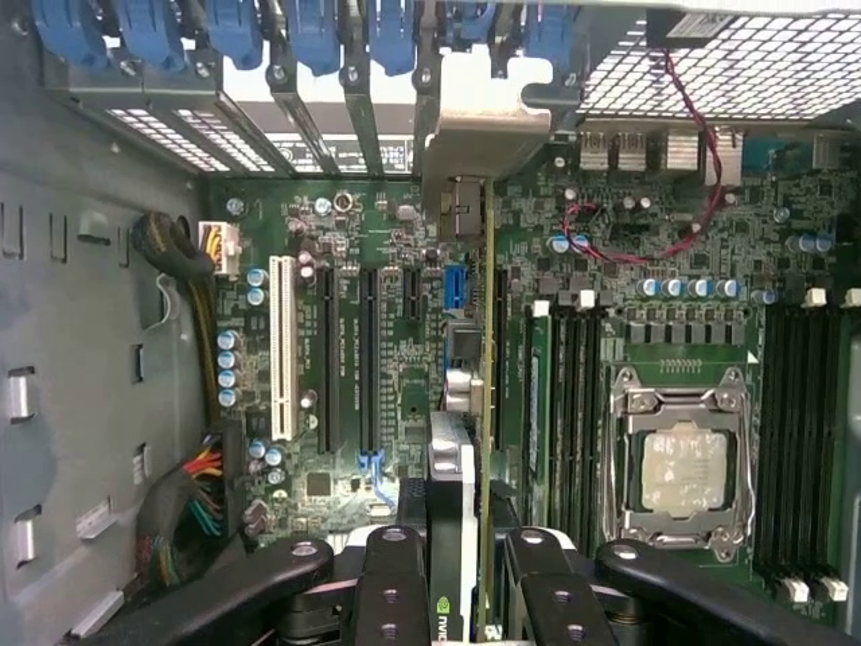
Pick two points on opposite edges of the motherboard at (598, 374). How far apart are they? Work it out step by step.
Physical size: about 30.9 cm
Opposite edges: (220, 345), (837, 393)
Size in the image = sqrt((837 - 220)^2 + (393 - 345)^2) = 619 px
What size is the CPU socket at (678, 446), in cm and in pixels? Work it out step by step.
Physical size: about 8.3 cm
Opposite edges: (678, 388), (678, 548)
Size in the image = 548 - 388 = 160 px
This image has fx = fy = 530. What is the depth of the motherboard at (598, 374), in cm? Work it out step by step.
Depth = focal length * physical size / size in the image = 530 * 30.9 / 619 = 26.5 cm
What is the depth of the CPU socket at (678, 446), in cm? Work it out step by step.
Depth = focal length * physical size / size in the image = 530 * 8.3 / 160 = 27.5 cm
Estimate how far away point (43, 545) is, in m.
0.146
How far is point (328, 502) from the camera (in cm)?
26.3
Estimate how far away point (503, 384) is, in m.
0.262
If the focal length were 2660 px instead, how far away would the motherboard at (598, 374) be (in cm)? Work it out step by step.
Depth = focal length * physical size / size in the image = 2660 * 30.9 / 619 = 132.8 cm
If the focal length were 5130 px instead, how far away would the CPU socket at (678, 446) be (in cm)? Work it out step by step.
Depth = focal length * physical size / size in the image = 5130 * 8.3 / 160 = 266.1 cm
